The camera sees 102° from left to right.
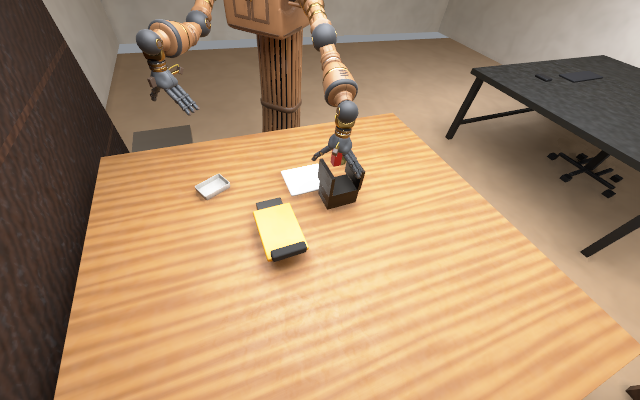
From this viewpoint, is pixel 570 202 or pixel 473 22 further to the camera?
pixel 473 22

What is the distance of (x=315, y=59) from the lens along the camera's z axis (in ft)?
14.17

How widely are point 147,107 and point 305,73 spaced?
2174 millimetres

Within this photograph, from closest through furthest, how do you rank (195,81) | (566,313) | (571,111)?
(566,313) < (571,111) < (195,81)

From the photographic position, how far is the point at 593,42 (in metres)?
3.75

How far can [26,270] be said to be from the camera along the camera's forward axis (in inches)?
31.44

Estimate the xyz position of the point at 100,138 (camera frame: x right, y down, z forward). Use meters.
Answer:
(-1.303, -0.365, 1.539)

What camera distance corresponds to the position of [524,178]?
8.777 ft

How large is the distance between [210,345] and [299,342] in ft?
0.89

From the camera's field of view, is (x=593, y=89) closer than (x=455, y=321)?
No

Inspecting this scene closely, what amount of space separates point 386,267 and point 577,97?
2597 mm

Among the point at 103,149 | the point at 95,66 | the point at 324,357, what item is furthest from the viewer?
the point at 95,66

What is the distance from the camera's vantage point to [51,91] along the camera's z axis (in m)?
1.17

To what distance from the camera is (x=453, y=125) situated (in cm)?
292.3

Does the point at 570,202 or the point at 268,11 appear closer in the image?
the point at 268,11

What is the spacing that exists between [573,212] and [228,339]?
3.09 metres

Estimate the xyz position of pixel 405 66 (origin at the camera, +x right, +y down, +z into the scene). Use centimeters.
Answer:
(146.9, -229.4, 445.3)

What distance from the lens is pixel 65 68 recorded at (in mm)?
1339

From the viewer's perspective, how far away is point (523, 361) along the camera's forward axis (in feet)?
2.75

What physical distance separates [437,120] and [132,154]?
326.3cm

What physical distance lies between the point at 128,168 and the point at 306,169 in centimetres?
86.4

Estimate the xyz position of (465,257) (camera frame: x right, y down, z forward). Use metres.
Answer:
(0.608, 0.240, 1.082)

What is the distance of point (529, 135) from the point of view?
3.26 metres
